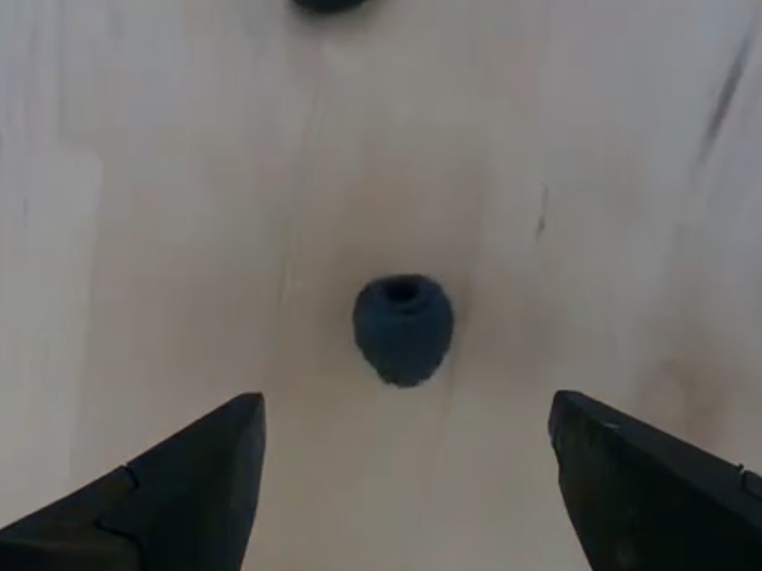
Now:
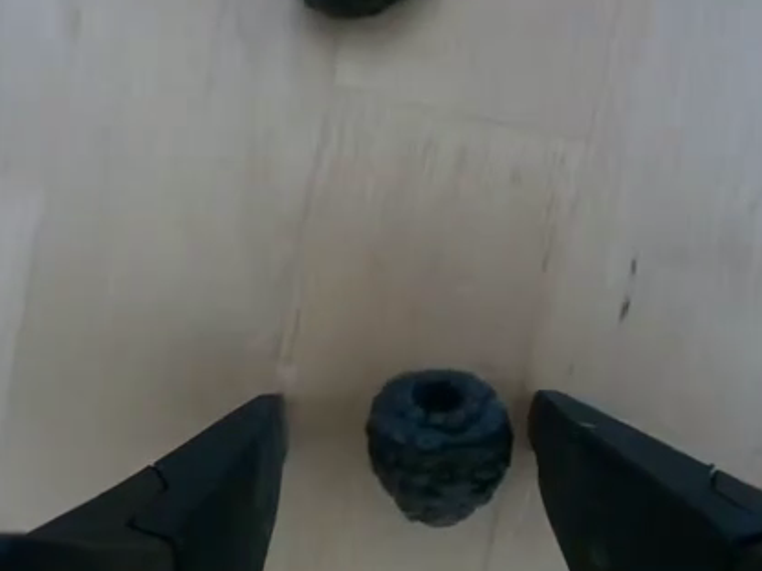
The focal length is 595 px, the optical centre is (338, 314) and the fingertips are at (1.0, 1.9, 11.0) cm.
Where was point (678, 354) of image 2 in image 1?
[578, 261]
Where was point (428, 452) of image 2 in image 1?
[394, 329]
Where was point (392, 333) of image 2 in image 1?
[368, 251]
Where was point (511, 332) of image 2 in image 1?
[455, 246]
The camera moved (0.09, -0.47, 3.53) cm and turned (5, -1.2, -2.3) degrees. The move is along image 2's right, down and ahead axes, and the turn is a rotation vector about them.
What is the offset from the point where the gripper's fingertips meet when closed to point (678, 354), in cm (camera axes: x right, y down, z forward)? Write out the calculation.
In image 1: (578, 261)
Lens distortion: small
Without the rotation = (578, 261) rotated by (-5, 1.2, 2.3) degrees = (593, 323)
Parallax in x = 593 - 678 = -85 px
Pixels from centre = 593 - 338 = 255 px
Depth = (focal length * move right - pixels from centre * move ahead) / parallax = (595 * 0.09 - 255 * 3.53) / (-85) = (53.55 - 900.15) / (-85) = -846.6 / (-85) = 10.0 cm
Right of the camera = (x - centre x) * depth / focal length = (678 - 338) * 10.0 / 595 = 5.7 cm
Down from the camera = (y - centre y) * depth / focal length = (354 - 314) * 10.0 / 595 = 0.7 cm
From the fingertips = (right, down, depth) - fingertips = (5.7, 0.7, 10.0) - (1.0, 1.9, 11.0) = (4.7, -1.2, -1.0) cm
Between the fingers? maybe
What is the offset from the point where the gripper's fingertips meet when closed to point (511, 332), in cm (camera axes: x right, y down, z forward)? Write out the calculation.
In image 1: (455, 246)
Lens distortion: small
Without the rotation = (455, 246) rotated by (-5, 1.2, 2.3) degrees = (469, 303)
Parallax in x = 469 - 511 = -42 px
Pixels from centre = 469 - 338 = 131 px
Depth = (focal length * move right - pixels from centre * move ahead) / parallax = (595 * 0.09 - 131 * 3.53) / (-42) = (53.55 - 462.43) / (-42) = -408.88 / (-42) = 9.7 cm
Right of the camera = (x - centre x) * depth / focal length = (511 - 338) * 9.7 / 595 = 2.8 cm
Down from the camera = (y - centre y) * depth / focal length = (332 - 314) * 9.7 / 595 = 0.3 cm
From the fingertips = (right, down, depth) - fingertips = (2.8, 0.3, 9.7) - (1.0, 1.9, 11.0) = (1.8, -1.6, -1.3) cm
Between the fingers? no
